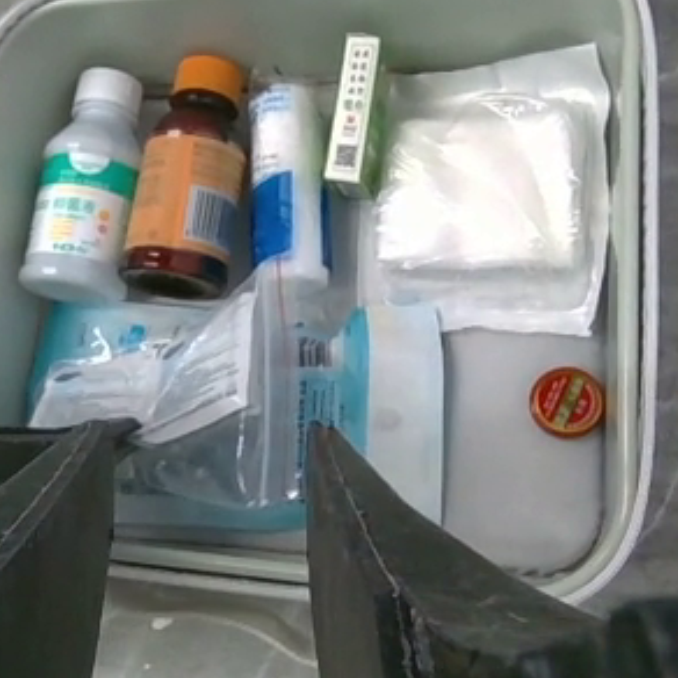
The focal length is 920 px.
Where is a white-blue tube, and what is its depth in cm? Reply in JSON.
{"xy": [286, 182], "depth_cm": 36.0}
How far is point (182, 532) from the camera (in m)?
0.37
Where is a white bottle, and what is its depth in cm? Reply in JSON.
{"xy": [77, 196], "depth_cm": 37.7}
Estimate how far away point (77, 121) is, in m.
0.39
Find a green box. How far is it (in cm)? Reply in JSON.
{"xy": [358, 117], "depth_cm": 34.7}
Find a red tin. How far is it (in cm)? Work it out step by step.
Location: (567, 395)
Endpoints: (567, 368), (567, 440)
Apparent span = 440 - 368 = 72 px
Real span ≈ 2.6 cm
Distance from the camera = focal length · real span / apparent span = 920 · 2.6 / 72 = 33.2 cm
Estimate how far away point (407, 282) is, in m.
0.36
